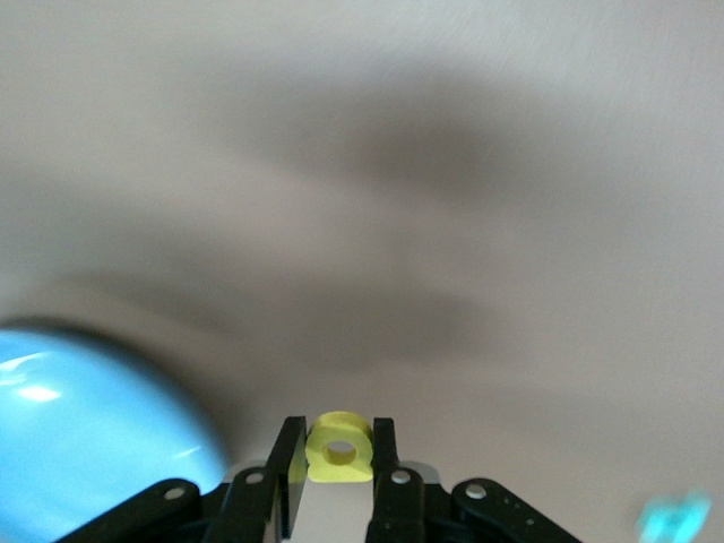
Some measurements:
Need depth of the blue plate at <79, 442> from the camera. (Unit: metres)
0.282 metres.

The surface at <568, 328>: less than 0.15 metres from camera? True or false?
False.

I'm wondering how far the surface at <43, 295> is from the blue plate at <79, 442>. (Unit: metres)
0.108 metres.

Of the two, the surface at <688, 317> and the surface at <514, 416>, which is closest to the camera?
The surface at <688, 317>.

How far into the scene is the surface at <551, 105>, counting from the camera (metres)?
0.165 metres.

What distance separates the surface at <241, 286> from the camera (metres)?
0.219 metres.

Does the surface at <43, 295> sit beyond the 0.1 metres mark from the camera? True or false?
True.

